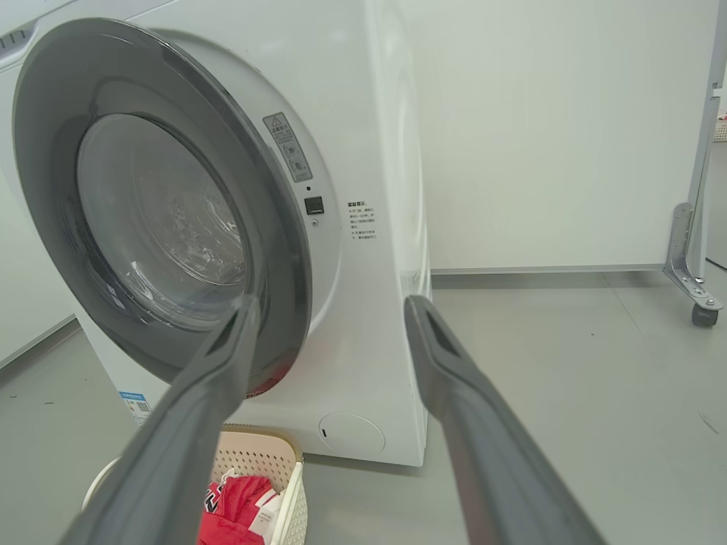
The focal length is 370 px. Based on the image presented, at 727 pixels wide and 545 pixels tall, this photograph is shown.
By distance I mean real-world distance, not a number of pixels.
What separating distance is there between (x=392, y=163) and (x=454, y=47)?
25.93 inches

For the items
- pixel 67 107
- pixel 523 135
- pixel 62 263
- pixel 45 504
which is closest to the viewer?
pixel 67 107

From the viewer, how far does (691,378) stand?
77.7cm

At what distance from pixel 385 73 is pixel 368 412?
47.8 cm

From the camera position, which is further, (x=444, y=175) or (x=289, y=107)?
(x=444, y=175)

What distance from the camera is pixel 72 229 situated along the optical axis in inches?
19.08

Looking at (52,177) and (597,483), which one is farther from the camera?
(597,483)

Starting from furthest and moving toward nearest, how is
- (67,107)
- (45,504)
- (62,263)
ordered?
(45,504)
(62,263)
(67,107)

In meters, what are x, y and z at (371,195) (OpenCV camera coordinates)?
(0.007, -0.089, 0.446)

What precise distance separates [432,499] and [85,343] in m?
1.375

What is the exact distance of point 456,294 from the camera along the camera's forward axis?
4.063ft

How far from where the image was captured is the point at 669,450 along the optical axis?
2.090 feet

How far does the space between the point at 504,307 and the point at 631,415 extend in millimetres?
450

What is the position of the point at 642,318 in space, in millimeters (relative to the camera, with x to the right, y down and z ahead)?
(687, 115, 982)

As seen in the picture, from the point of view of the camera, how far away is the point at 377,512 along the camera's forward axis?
58.9 cm

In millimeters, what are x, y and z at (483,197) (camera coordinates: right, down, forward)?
(322, -204, 1081)

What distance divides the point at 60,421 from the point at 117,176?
0.846 meters

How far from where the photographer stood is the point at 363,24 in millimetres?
373

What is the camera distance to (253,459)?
1.957ft

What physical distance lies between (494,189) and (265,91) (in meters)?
0.790

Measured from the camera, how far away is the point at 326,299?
1.733ft

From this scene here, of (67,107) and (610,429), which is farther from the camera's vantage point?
(610,429)

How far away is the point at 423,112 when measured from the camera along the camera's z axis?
1.004m
